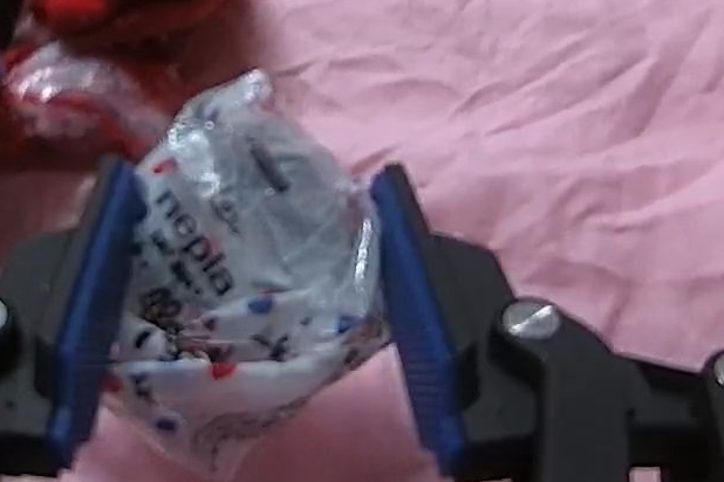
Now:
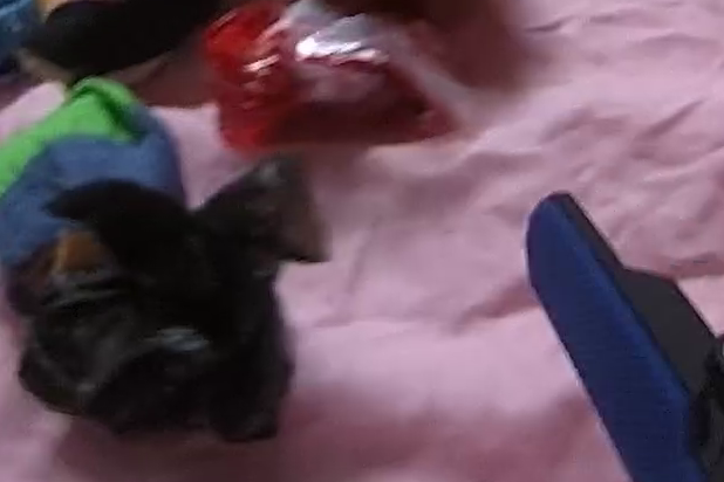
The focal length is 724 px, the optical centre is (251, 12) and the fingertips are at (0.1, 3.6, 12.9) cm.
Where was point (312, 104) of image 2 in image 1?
[36, 138]
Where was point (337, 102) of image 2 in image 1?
[60, 137]
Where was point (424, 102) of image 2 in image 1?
[132, 140]
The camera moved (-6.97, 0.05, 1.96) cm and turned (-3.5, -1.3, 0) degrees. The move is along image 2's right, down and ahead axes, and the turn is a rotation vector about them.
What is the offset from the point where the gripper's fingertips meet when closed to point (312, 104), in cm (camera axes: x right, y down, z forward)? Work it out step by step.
Match in image 1: (36, 138)
Lens distortion: small
Without the rotation = (36, 138) rotated by (3.5, 1.3, 0) degrees = (56, 92)
Shift in x = 56 - 312 = -256 px
Pixels from centre = 56 - 251 = -195 px
Depth = (focal length · move right - pixels from centre · move ahead) / shift = (724 · (-6.97) - (-195) · 1.96) / (-256) = (-5046.28 - (-382.2)) / (-256) = -4664.08 / (-256) = 18.2 cm
Right of the camera = (x - centre x) · depth / focal length = (312 - 251) · 18.2 / 724 = 1.5 cm
Down from the camera = (y - centre y) · depth / focal length = (104 - 12) · 18.2 / 724 = 2.3 cm
From the fingertips = (right, down, depth) - fingertips = (1.5, 2.3, 18.2) - (0.1, 3.6, 12.9) = (1.4, -1.3, 5.3) cm
Would closing now pinch that exact spot? no
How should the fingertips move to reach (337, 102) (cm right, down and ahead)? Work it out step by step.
Match in image 1: (60, 137)
Lens distortion: small
Without the rotation = (60, 137) rotated by (3.5, 1.3, 0) degrees = (79, 91)
Shift in x = 79 - 337 = -258 px
Pixels from centre = 79 - 251 = -172 px
Depth = (focal length · move right - pixels from centre · move ahead) / shift = (724 · (-6.97) - (-172) · 1.96) / (-258) = (-5046.28 - (-337.12)) / (-258) = -4709.16 / (-258) = 18.3 cm
Right of the camera = (x - centre x) · depth / focal length = (337 - 251) · 18.3 / 724 = 2.2 cm
Down from the camera = (y - centre y) · depth / focal length = (102 - 12) · 18.3 / 724 = 2.3 cm
From the fingertips = (right, down, depth) - fingertips = (2.2, 2.3, 18.3) - (0.1, 3.6, 12.9) = (2.1, -1.3, 5.4) cm
Would closing now pinch that exact spot? no
